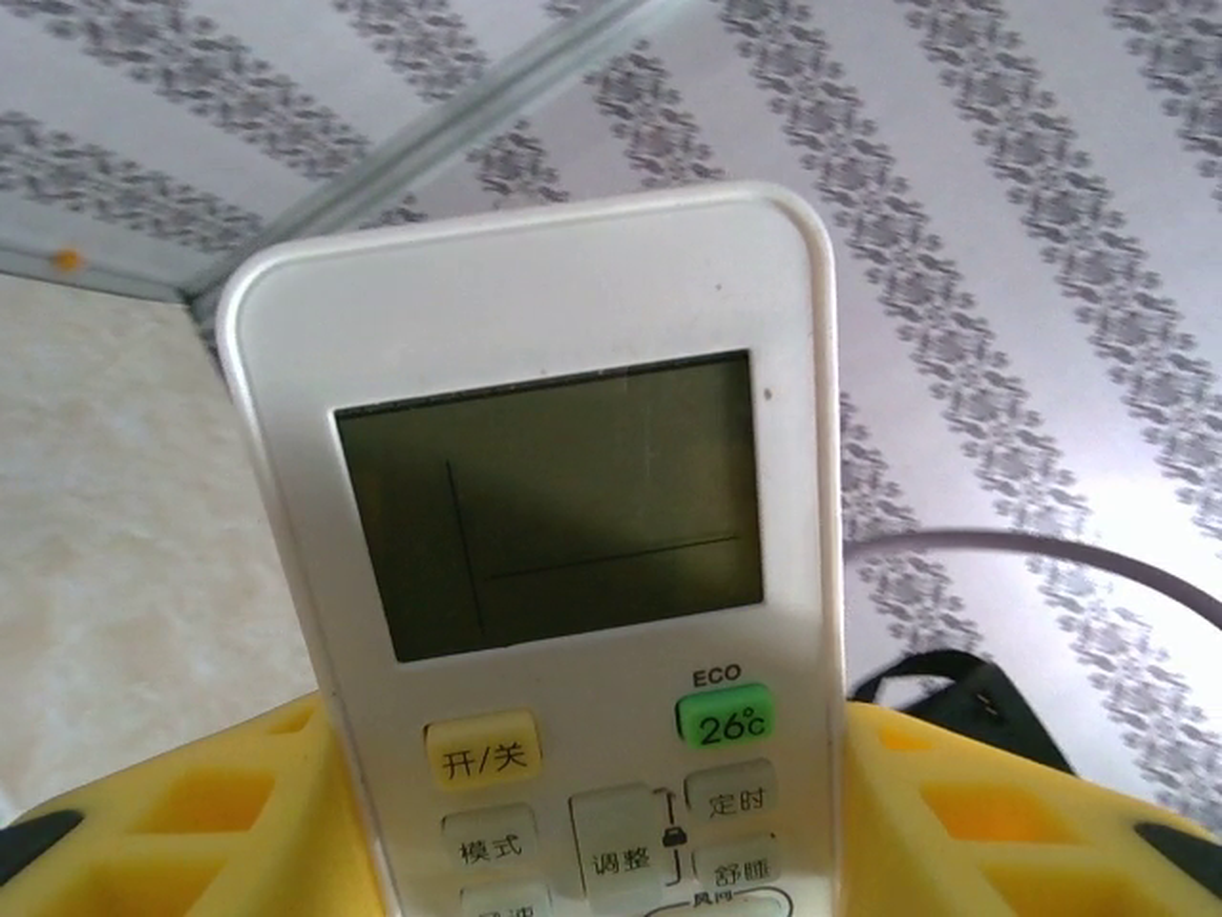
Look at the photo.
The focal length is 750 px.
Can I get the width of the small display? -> approximately 2.6 centimetres
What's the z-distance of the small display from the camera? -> approximately 7.3 centimetres
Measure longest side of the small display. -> approximately 3.8 centimetres
